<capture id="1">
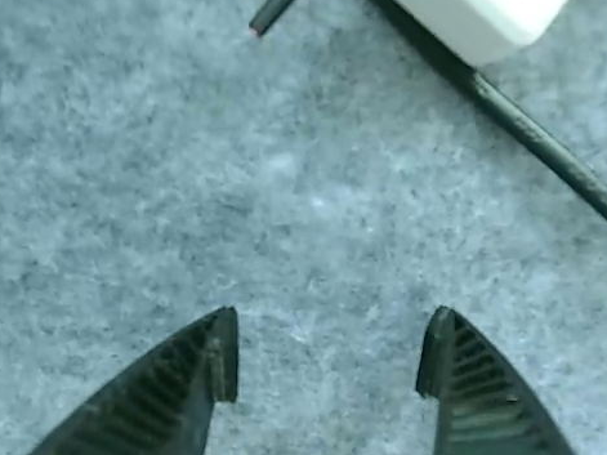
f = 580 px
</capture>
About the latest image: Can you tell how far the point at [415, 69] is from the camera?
I'd estimate 15.6 cm.
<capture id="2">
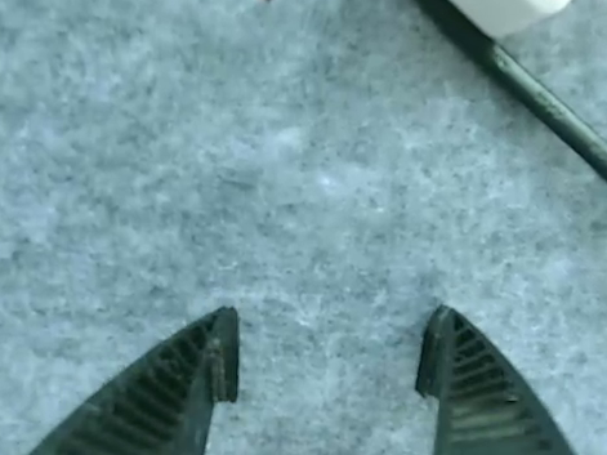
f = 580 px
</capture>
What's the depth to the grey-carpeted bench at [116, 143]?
Roughly 14.3 cm from the viewpoint.
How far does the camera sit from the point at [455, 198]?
Roughly 14.9 cm from the viewpoint.
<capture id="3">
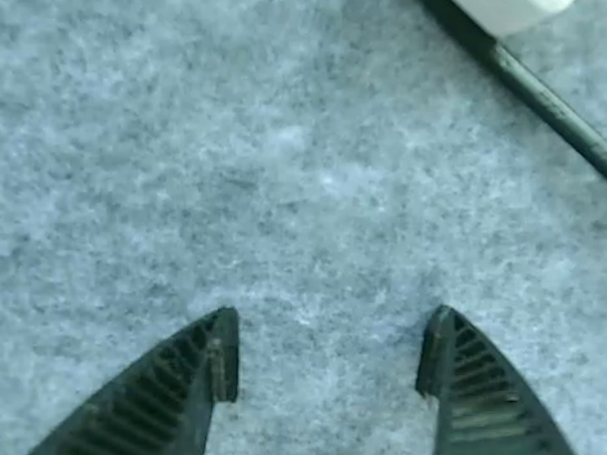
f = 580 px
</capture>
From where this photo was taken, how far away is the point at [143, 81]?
14.4 cm from the camera.
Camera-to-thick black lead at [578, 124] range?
That's 14.1 cm.
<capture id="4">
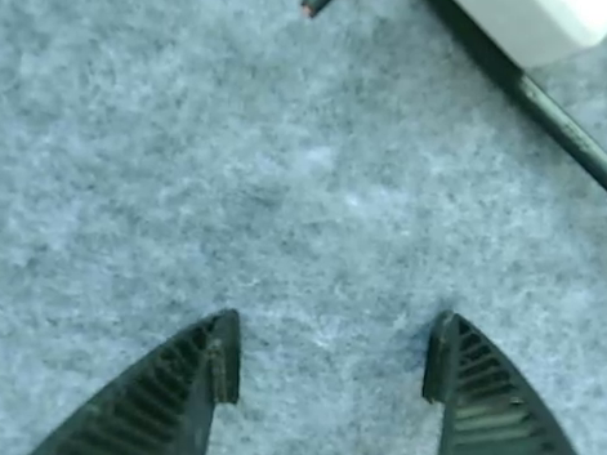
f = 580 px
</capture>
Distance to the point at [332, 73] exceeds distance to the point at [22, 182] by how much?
Looks like 2.2 cm.
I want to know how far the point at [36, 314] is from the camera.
Roughly 12.2 cm from the viewpoint.
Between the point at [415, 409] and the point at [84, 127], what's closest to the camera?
The point at [84, 127] is nearer the lens.
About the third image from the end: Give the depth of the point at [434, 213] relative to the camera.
Estimated at 14.9 cm.
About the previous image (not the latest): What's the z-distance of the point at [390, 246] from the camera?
Looks like 15.2 cm.
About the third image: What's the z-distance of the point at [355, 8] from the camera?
Roughly 14.5 cm.
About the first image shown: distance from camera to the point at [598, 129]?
Its depth is about 16.0 cm.
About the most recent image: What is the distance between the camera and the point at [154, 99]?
It's roughly 12.7 cm from the lens.
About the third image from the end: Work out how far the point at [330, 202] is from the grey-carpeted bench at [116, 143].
It's about 5.5 cm.
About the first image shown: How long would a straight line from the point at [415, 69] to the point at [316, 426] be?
About 10.1 cm.
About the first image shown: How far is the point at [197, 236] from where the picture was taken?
Approximately 15.5 cm.
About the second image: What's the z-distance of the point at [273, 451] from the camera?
About 15.3 cm.
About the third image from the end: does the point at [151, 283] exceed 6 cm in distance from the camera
Yes
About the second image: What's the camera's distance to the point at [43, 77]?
Maybe 14.0 cm.
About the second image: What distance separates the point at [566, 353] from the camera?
The camera is 15.5 cm from the point at [566, 353].
